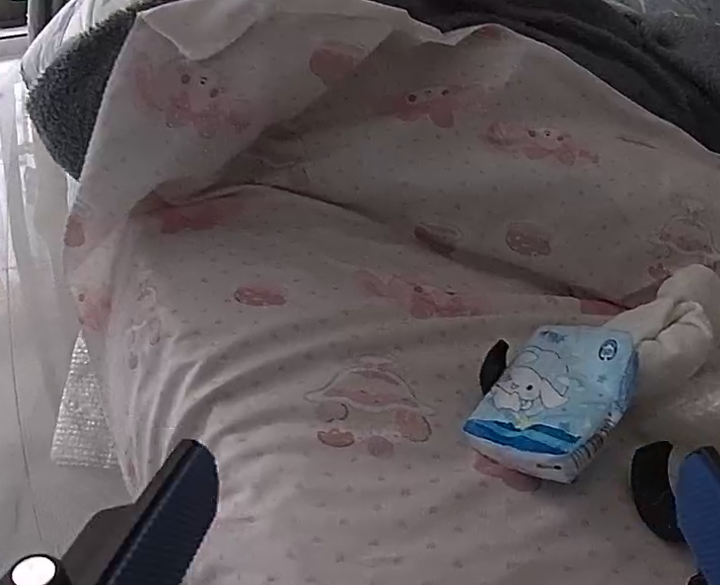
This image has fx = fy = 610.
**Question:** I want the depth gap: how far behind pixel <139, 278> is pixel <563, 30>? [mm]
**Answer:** 76 mm

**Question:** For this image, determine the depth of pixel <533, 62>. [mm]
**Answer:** 400 mm

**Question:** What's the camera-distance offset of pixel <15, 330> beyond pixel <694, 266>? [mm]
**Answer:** 514 mm

